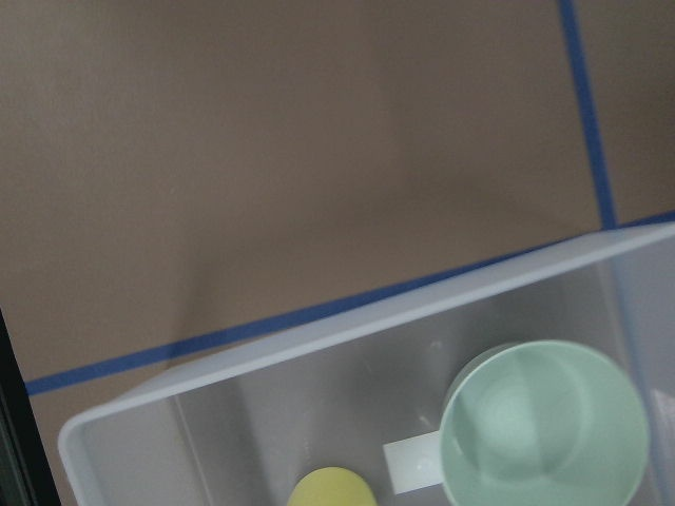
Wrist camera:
What's the camera depth reading for pixel <10, 254>? In centimetres, please. Return JSON.
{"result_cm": 35.9}
How far does the camera sit from the bowl at <544, 428>? In centimetres, please. Return JSON.
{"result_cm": 35.0}
does the camera sit more than 21 centimetres from pixel <393, 76>
Return JSON.
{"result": true}
How far away does pixel <470, 388> sit from the point where this was shot? In centimetres, please. Return JSON.
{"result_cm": 35.1}
Depth estimate for pixel <248, 314>, please. In centimetres, please. Return JSON.
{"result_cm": 36.0}
